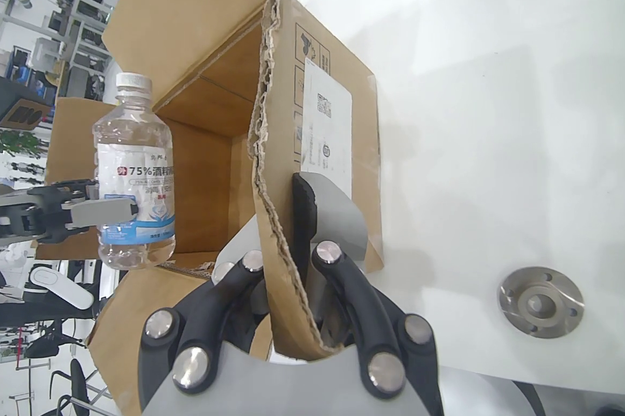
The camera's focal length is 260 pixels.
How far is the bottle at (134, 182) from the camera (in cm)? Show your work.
Actual span ≈ 17.9 cm
Edges: (129, 73), (138, 267)
Span in the image = sqrt((138 - 129)^2 + (267 - 73)^2) = 194 px
Depth = focal length * actual span / span in the image = 260 * 17.9 / 194 = 24.0 cm
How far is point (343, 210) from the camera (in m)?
0.112
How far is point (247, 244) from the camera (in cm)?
10.1
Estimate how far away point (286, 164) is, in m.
0.116
